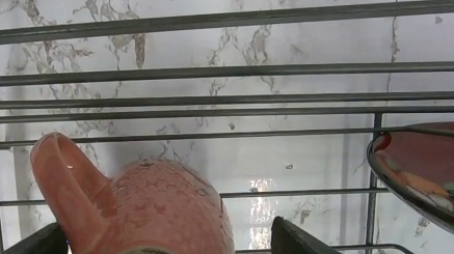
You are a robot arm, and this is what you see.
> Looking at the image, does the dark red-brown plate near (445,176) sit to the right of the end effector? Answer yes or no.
yes
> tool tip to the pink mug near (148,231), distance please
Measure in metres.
0.030 metres
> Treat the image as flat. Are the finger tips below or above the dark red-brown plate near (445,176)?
below
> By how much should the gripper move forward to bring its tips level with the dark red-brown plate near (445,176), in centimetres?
0.9 centimetres
